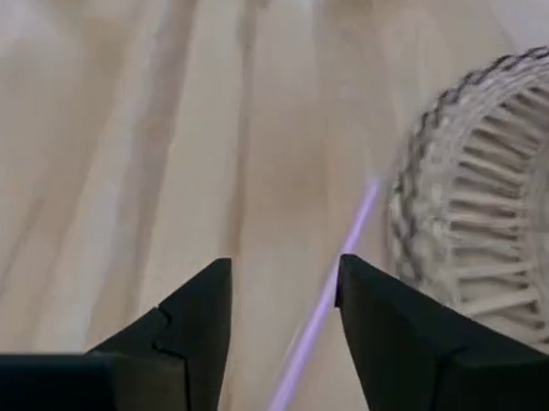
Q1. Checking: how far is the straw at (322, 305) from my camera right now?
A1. It's about 0.194 m away.

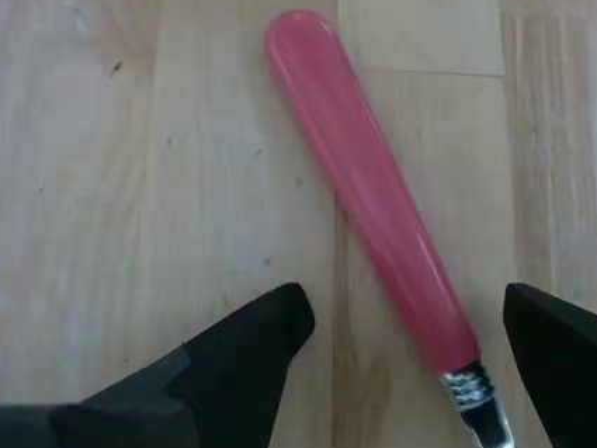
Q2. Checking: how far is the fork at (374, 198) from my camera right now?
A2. It's about 0.102 m away.

